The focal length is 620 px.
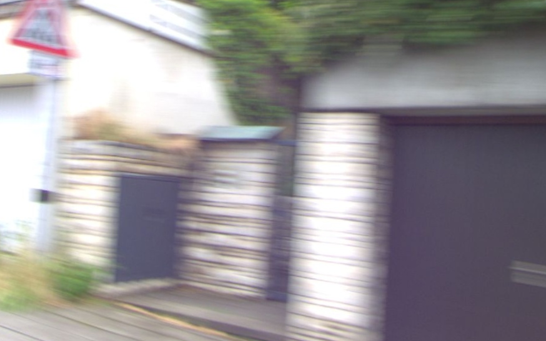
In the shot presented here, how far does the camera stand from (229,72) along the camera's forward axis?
9506mm

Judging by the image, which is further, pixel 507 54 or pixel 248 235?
pixel 248 235

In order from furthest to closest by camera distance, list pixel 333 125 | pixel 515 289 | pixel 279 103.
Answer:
pixel 279 103 > pixel 333 125 > pixel 515 289

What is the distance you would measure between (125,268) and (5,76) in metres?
2.94

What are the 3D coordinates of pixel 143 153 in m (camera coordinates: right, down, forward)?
(-1.46, -0.18, 6.83)

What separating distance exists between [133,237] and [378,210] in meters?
2.79

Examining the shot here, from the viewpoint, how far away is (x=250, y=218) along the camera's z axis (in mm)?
7262

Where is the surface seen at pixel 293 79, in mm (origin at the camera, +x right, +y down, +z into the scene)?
(375, -1622, 11536)

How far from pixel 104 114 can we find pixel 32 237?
1.55 meters

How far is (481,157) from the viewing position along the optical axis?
16.7 feet

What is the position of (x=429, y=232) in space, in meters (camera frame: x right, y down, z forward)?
(1.30, 0.50, 5.24)

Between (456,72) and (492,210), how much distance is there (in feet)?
3.59

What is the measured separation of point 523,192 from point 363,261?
4.39 feet

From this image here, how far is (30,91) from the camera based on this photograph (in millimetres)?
7780

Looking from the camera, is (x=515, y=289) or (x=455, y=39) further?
(x=515, y=289)

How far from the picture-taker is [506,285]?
4.91 m

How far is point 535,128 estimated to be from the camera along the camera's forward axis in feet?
16.1

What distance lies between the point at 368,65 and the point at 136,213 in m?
3.06

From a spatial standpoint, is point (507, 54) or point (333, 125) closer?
point (507, 54)

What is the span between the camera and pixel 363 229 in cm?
516

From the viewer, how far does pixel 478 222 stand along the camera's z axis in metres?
5.06

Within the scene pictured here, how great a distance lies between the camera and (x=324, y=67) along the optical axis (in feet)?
17.4

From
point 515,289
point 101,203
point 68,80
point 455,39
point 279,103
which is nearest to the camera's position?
point 455,39
